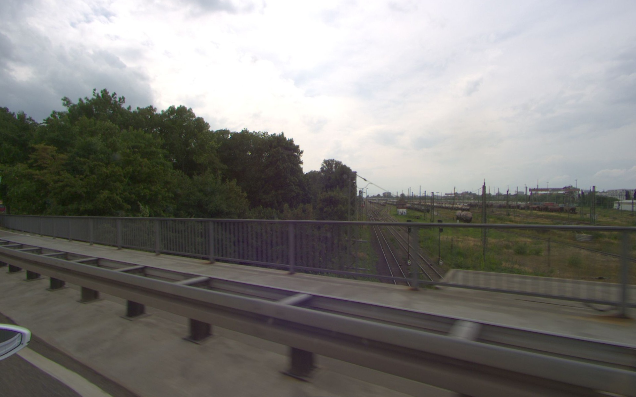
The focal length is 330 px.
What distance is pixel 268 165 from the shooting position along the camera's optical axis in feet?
197

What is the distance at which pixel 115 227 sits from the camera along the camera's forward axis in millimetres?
10379

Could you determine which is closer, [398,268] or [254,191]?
[398,268]

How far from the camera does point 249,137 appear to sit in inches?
2338

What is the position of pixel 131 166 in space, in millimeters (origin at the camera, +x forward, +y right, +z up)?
(26768, -15396, 3023)

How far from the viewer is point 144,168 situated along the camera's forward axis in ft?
94.1

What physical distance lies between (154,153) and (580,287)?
48.8 metres

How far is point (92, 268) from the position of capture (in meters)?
4.05

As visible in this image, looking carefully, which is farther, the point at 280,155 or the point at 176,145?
the point at 280,155

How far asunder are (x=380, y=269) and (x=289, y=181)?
20638mm

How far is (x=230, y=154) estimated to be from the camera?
62.6 meters

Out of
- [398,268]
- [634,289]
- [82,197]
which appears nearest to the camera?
[82,197]

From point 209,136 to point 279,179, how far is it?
1363 cm

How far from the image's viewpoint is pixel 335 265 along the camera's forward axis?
34111 millimetres

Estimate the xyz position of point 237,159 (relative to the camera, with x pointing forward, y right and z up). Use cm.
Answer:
(5962, -1491, 798)

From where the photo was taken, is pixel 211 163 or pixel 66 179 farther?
pixel 211 163

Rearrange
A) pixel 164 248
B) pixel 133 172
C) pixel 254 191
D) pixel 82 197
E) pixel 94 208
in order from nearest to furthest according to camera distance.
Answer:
pixel 164 248, pixel 94 208, pixel 82 197, pixel 133 172, pixel 254 191

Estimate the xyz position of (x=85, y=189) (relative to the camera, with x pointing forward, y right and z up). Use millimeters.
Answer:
(22353, -16007, 1026)

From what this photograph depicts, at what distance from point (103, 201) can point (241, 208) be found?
1817 cm

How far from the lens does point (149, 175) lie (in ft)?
92.1

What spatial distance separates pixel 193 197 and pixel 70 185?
39.2 feet

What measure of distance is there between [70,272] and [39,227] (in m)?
16.1

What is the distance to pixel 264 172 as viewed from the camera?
196 feet
